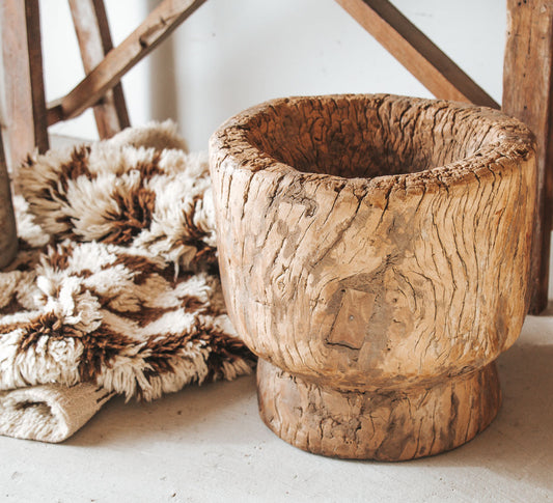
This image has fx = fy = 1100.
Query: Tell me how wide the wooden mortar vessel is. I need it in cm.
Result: ~35.2 cm
